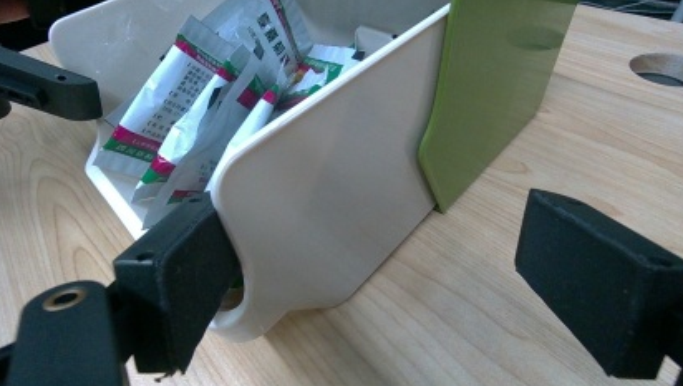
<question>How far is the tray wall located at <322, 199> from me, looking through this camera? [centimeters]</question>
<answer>9.8 centimeters</answer>
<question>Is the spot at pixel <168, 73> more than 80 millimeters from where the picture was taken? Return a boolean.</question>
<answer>True</answer>
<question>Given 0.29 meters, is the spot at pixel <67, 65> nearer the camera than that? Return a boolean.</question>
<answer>True</answer>
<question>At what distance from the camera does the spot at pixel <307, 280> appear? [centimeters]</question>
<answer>13.4 centimeters</answer>
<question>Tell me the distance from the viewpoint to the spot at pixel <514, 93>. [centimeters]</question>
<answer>19.1 centimeters</answer>
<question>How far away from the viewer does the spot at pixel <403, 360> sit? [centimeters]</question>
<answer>15.3 centimeters</answer>
